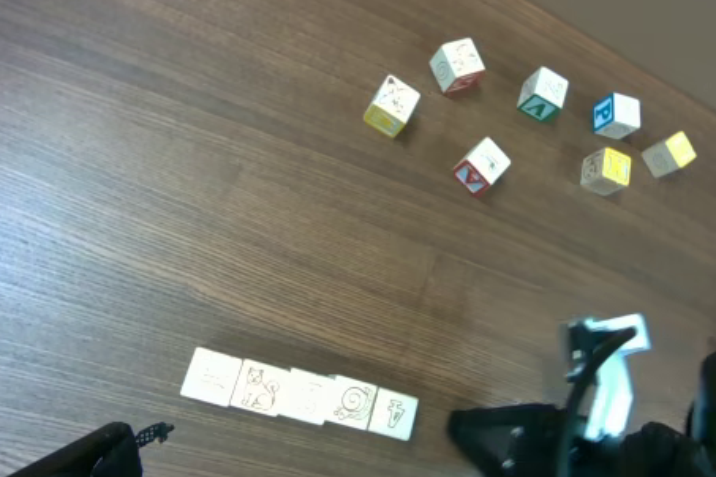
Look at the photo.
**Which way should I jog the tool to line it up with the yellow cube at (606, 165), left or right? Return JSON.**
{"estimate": "right"}

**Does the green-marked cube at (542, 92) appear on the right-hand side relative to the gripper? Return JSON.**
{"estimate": true}

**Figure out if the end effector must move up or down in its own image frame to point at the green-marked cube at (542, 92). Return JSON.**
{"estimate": "up"}

